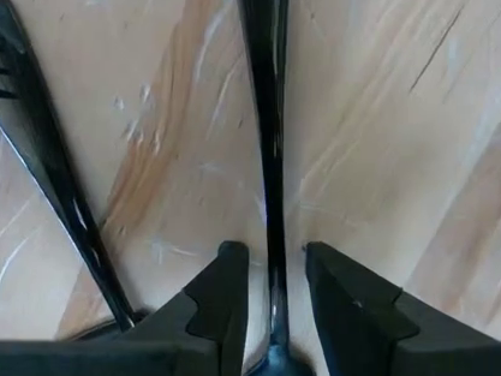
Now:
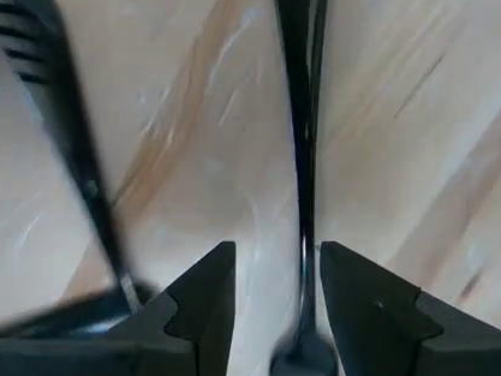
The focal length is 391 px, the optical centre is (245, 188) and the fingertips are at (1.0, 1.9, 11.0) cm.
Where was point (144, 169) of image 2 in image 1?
[133, 181]
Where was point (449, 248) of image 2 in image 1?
[488, 232]
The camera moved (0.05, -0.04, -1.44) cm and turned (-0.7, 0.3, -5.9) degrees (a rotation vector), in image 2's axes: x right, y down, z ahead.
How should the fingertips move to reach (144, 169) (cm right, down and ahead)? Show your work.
Match in image 1: (133, 181)
Lens distortion: small
With the camera's turn undone = (133, 181) rotated by (0.7, -0.3, 5.9) degrees = (132, 165)
Disparity in x = 132 − 144 = -12 px
Pixels from centre = 132 − 245 = -113 px
Depth = (focal length × move right − pixels from centre × move ahead) / disparity = (391 × 0.05 − (-113) × (-1.44)) / (-12) = (19.55 − 162.72) / (-12) = -143.17 / (-12) = 11.9 cm
Right of the camera = (x − centre x) × depth / focal length = (144 − 245) × 11.9 / 391 = -3.1 cm
Down from the camera = (y − centre y) × depth / focal length = (169 − 188) × 11.9 / 391 = -0.6 cm
Offset = (right, down, depth) − fingertips = (-3.1, -0.6, 11.9) − (1.0, 1.9, 11.0) = (-4.1, -2.5, 0.9) cm
If I closed now, would that point be between the fingertips? no
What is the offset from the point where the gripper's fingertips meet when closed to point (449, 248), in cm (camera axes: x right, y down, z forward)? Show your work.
Match in image 1: (488, 232)
Lens distortion: small
With the camera's turn undone = (488, 232) rotated by (0.7, -0.3, 5.9) degrees = (479, 252)
Disparity in x = 479 − 449 = 30 px
Pixels from centre = 479 − 245 = 234 px
Depth = (focal length × move right − pixels from centre × move ahead) / disparity = (391 × 0.05 − 234 × (-1.44)) / 30 = (19.55 − (-336.96)) / 30 = 356.51 / 30 = 11.9 cm
Right of the camera = (x − centre x) × depth / focal length = (449 − 245) × 11.9 / 391 = 6.2 cm
Down from the camera = (y − centre y) × depth / focal length = (248 − 188) × 11.9 / 391 = 1.8 cm
Offset = (right, down, depth) − fingertips = (6.2, 1.8, 11.9) − (1.0, 1.9, 11.0) = (5.2, -0.1, 0.9) cm
If I closed now, would that point be between the fingertips? no
